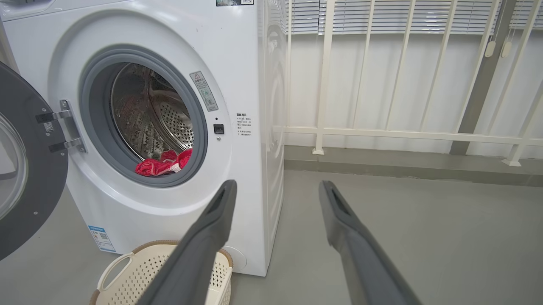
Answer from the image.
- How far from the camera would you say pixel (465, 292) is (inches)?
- 23.1 inches
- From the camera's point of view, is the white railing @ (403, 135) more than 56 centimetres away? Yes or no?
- yes
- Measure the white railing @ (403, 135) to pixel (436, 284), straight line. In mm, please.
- 941 millimetres
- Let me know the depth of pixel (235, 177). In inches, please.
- 19.5 inches
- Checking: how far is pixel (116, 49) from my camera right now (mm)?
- 431 millimetres
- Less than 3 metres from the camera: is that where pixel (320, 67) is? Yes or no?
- yes
